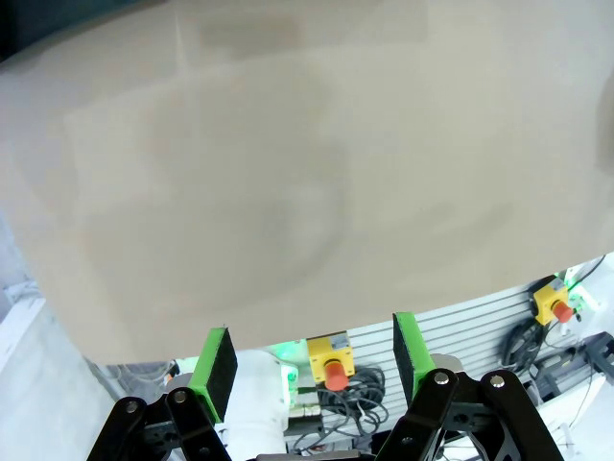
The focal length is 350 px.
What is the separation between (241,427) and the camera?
0.47 meters

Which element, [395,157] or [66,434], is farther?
[66,434]

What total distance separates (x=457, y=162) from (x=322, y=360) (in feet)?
1.27

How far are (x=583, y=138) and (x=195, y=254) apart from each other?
50.6cm

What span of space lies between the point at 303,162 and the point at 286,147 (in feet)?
0.07

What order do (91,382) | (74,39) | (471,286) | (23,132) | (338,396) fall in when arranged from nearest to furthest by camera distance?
(74,39) → (23,132) → (471,286) → (338,396) → (91,382)

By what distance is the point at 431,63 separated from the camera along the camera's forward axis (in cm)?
29.2

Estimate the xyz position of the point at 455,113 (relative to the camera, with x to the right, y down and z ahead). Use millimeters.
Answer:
(148, -124, 318)

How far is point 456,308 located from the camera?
2.039 feet

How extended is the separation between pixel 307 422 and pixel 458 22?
29.40 inches

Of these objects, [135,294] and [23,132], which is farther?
[135,294]

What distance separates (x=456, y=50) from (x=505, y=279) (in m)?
0.31

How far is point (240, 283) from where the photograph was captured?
0.37 m

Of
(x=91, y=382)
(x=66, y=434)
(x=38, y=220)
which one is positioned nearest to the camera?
(x=38, y=220)

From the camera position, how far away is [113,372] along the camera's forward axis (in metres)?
1.57

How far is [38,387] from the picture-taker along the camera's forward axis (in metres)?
1.07

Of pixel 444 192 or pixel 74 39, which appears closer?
pixel 74 39

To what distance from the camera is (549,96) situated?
31.7 centimetres

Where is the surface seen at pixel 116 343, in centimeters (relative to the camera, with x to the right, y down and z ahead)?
(-25.0, 13.9, 39.1)

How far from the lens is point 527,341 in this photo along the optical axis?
2.251ft

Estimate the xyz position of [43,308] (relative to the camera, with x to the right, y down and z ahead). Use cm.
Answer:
(-122.6, 33.6, 125.7)

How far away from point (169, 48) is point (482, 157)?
0.33 meters

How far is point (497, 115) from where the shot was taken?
32.3 cm
